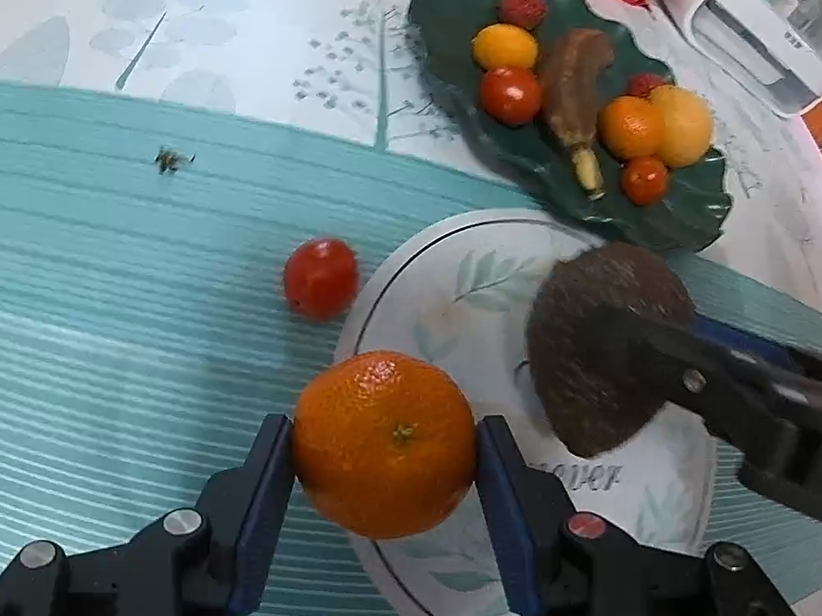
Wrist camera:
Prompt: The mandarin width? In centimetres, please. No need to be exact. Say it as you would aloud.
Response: four centimetres

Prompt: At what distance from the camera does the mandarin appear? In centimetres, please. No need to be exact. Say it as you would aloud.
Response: ten centimetres

